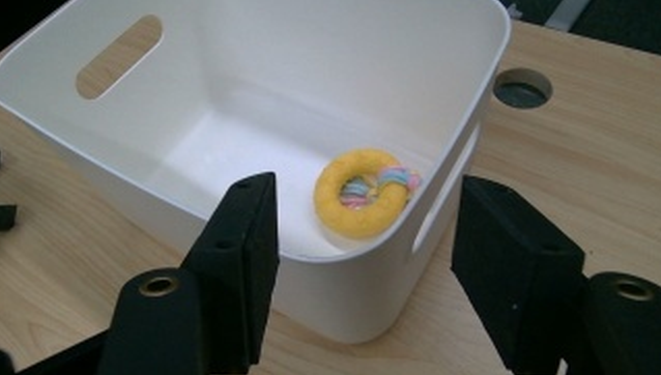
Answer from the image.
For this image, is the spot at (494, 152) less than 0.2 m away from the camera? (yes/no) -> no
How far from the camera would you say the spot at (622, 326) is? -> 0.061 m
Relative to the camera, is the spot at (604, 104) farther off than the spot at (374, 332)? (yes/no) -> yes
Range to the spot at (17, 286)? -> 0.349 m
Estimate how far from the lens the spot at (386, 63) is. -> 0.313 m
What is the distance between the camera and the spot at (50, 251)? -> 0.363 m
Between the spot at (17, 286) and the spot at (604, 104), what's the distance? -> 0.494 m
